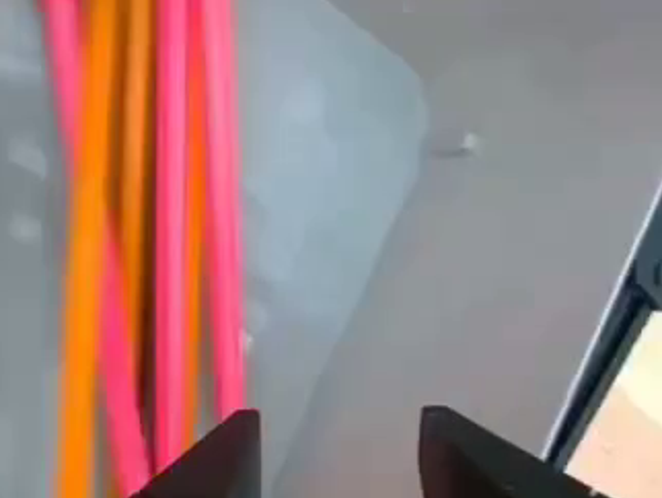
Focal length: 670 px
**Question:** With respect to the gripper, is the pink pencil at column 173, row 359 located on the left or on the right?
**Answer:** left

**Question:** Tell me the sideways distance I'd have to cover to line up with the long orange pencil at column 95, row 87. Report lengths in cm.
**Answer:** 5 to the left

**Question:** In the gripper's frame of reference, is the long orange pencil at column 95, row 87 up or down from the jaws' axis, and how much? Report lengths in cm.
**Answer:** 5 up

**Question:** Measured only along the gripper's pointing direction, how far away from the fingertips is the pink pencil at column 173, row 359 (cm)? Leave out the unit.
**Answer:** 5

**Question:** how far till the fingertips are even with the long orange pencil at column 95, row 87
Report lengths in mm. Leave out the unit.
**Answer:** 64

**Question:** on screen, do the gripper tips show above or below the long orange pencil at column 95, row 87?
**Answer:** below

